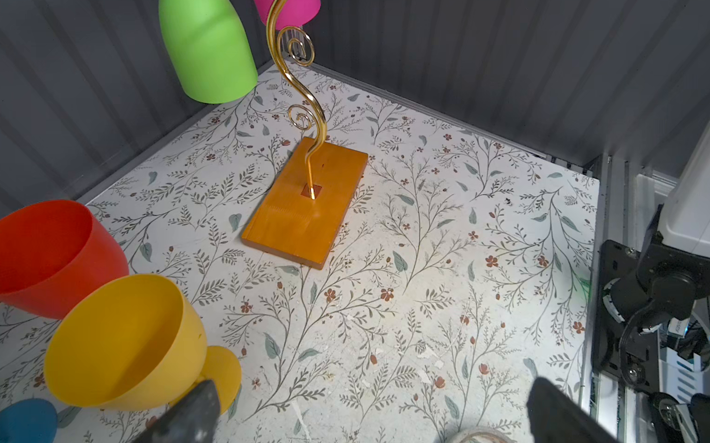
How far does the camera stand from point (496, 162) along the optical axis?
55.8cm

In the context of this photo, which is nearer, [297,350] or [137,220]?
[297,350]

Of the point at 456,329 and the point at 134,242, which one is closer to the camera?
the point at 456,329

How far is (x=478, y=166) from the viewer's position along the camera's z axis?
1.815ft

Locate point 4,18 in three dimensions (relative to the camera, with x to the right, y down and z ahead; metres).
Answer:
(-0.399, -0.217, 0.377)

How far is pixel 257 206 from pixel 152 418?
0.891 feet

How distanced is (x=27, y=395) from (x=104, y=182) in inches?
11.76

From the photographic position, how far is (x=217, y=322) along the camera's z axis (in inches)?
15.58

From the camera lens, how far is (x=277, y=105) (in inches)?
25.02

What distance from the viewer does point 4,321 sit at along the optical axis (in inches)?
15.53

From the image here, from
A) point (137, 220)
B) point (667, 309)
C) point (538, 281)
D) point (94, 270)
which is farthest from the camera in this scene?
point (137, 220)

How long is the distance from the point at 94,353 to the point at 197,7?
0.932 feet

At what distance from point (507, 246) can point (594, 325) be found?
0.142 m

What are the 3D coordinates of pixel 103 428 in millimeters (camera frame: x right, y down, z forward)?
(-256, 198, 334)

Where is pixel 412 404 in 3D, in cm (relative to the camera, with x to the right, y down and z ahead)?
(6.5, 19.1, 34.6)

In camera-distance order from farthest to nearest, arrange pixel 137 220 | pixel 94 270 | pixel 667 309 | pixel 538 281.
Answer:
1. pixel 137 220
2. pixel 538 281
3. pixel 667 309
4. pixel 94 270

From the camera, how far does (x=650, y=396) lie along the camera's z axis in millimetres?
342

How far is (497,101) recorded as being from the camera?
24.37 inches

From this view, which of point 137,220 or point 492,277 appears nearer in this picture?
point 492,277

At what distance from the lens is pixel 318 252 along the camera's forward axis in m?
0.429

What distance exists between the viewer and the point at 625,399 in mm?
349

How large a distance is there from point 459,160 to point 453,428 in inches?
15.57

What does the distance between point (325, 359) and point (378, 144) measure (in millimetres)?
364
